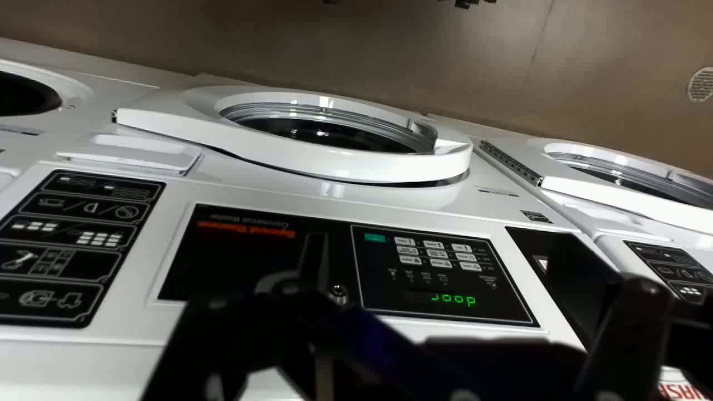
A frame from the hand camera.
Is point (70, 252) or is point (626, 259) the farther one from the camera? Answer in a sentence.
Of the two, point (70, 252) and point (626, 259), the farther is point (626, 259).

I'm trying to figure out if point (70, 114) or point (434, 296) is closer to the camera. Which? Answer in a sentence.
Between point (70, 114) and point (434, 296), the lens is nearest to point (434, 296).

Give the range difference of point (444, 23) relative to point (99, 156). Answer in a sentence.
The distance from the camera to point (444, 23) minus the distance to point (99, 156) comes out to 70.4cm.

Kindly provide the distance between point (70, 252) and point (444, 23). Tell me briefly.
Point (70, 252) and point (444, 23) sit about 111.7cm from each other.

Compute the depth of point (410, 301) in camera coordinates. Tell me briefly.
The image puts point (410, 301) at a depth of 35.0cm.

Distance, point (410, 301) to point (626, 259)? Tell me briefly.
The real-world distance between point (410, 301) and point (626, 259) is approximately 33.4cm.

Please compute the straight-line distance between point (99, 156) and point (70, 114). Tell me briefly.
The real-world distance between point (99, 156) and point (70, 114) is approximately 20.4cm.

